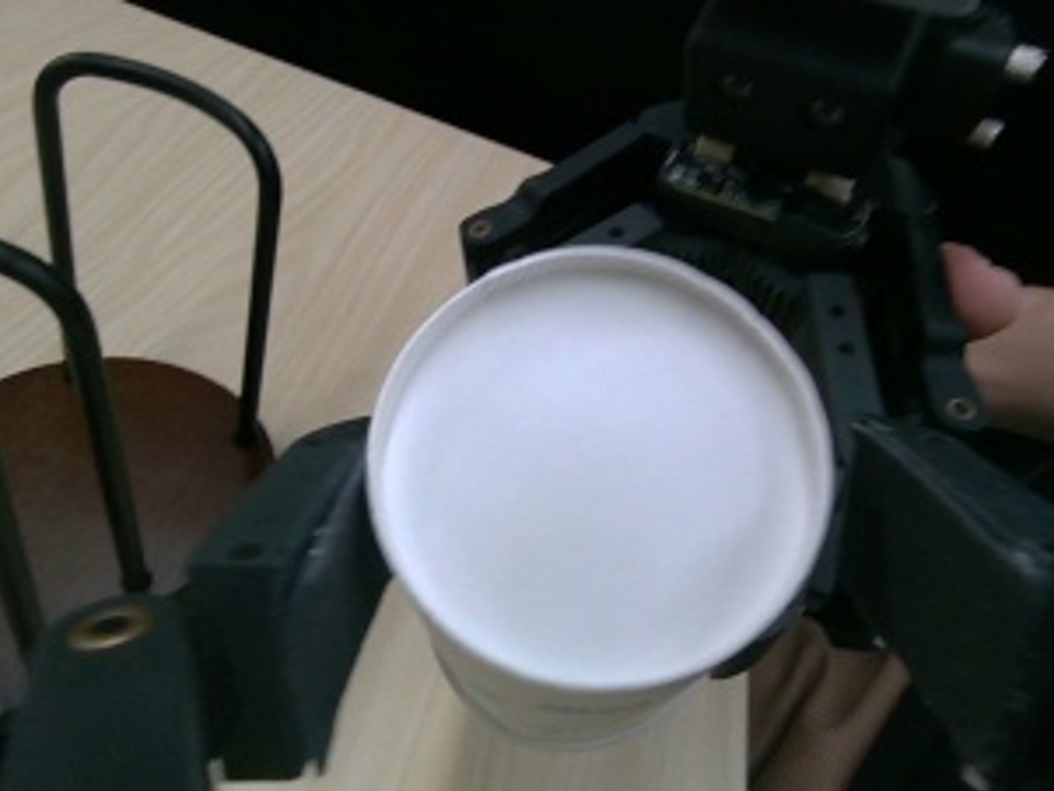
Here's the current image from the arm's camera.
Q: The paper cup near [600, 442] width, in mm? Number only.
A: 53
